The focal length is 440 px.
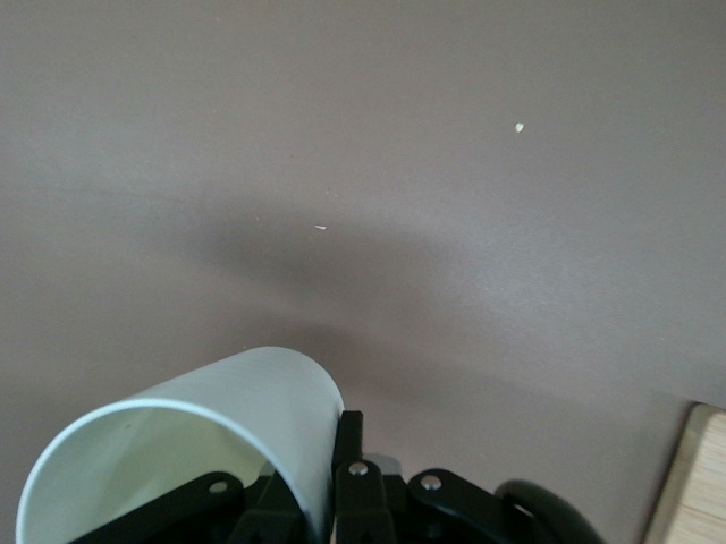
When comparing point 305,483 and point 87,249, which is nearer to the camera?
point 305,483

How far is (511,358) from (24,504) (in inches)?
8.55

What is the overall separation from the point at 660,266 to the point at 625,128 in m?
0.08

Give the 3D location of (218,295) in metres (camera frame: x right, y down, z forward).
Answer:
(-0.089, 0.013, 0.266)

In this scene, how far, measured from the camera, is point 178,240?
268mm

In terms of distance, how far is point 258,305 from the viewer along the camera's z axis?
0.26 m

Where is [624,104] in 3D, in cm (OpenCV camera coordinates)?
(14.1, -9.2, 23.7)

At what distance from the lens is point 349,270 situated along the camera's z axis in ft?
0.84

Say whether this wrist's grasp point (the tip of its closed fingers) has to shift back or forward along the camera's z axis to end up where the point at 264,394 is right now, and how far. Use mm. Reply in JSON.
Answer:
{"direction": "back", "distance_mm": 42}

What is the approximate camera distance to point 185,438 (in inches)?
6.49

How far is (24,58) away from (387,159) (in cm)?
24.1

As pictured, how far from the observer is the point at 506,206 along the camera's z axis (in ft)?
0.81

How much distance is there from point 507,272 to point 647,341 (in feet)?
0.28

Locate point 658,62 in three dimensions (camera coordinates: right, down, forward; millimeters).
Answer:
(158, -114, 235)

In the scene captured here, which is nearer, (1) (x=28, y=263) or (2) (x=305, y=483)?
(2) (x=305, y=483)

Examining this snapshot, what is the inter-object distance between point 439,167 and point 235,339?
0.16 m

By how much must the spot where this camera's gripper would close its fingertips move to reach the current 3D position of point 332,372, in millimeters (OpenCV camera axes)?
(-9, -2, 95)

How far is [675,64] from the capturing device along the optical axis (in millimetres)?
234

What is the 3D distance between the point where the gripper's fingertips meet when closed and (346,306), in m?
0.10

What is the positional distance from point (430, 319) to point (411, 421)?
6.0cm

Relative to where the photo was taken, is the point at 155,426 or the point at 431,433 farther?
the point at 431,433

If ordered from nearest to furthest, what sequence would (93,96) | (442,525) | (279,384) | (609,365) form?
(442,525) → (279,384) → (609,365) → (93,96)

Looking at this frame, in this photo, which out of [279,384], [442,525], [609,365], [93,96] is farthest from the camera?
[93,96]

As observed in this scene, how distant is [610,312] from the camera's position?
0.24m

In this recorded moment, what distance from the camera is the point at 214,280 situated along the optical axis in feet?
0.87

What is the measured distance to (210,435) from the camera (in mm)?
175

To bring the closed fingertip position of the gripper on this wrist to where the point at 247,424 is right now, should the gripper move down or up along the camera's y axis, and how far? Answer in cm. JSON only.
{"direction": "up", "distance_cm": 2.5}
